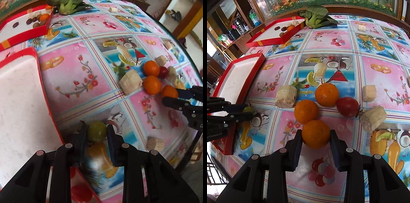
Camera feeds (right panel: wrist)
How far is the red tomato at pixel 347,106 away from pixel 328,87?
3.9 centimeters
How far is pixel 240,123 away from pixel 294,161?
19.3 centimeters
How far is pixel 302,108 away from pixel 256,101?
13.2 centimeters
